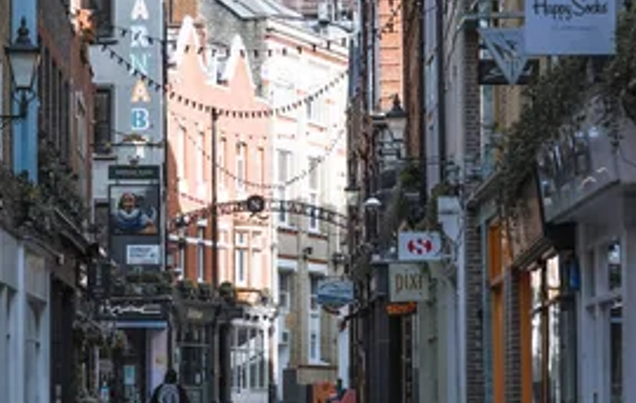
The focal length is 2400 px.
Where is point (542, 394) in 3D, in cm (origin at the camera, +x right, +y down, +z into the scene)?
(238, 204, 2550)

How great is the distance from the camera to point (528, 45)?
1863 cm

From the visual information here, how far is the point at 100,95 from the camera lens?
71640 mm

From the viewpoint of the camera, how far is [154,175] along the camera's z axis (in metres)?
55.1

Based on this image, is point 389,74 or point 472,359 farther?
point 389,74

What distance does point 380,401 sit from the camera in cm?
5879

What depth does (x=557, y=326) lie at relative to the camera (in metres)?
24.4

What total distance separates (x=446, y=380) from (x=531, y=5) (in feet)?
70.2

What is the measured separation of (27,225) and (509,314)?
7265mm

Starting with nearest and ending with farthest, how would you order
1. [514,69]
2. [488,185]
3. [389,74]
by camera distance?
[514,69]
[488,185]
[389,74]

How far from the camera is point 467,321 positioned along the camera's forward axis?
34.9 metres

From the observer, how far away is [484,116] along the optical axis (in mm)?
34299

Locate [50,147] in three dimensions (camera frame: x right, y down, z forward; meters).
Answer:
(-4.30, -0.87, 38.41)

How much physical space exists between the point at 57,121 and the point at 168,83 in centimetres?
3545

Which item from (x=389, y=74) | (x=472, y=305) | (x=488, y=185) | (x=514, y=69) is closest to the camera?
(x=514, y=69)

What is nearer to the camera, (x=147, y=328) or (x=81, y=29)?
(x=81, y=29)

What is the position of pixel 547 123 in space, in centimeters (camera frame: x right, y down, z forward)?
(210, -71, 2206)

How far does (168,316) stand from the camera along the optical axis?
62.0 metres

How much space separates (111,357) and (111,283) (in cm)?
445

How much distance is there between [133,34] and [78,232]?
25597 mm

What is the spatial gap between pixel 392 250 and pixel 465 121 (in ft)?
27.5

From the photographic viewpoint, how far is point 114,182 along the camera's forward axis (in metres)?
54.7
